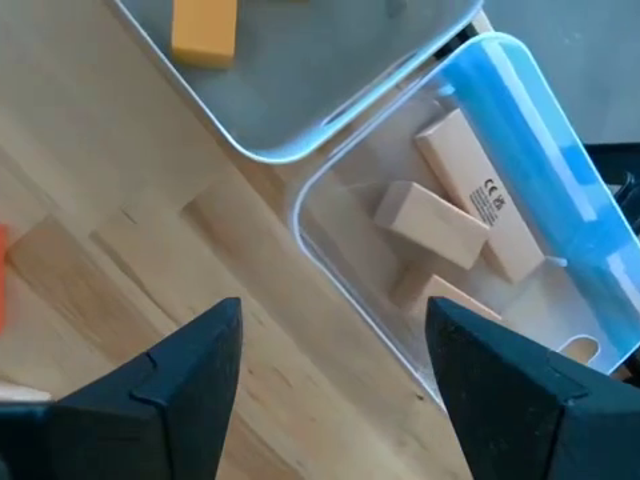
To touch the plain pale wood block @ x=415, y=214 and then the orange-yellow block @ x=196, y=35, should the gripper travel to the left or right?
left
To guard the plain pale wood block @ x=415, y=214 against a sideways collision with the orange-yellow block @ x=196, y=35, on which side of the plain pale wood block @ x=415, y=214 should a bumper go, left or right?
left
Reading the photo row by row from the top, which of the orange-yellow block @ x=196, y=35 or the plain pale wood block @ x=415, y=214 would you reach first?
the orange-yellow block
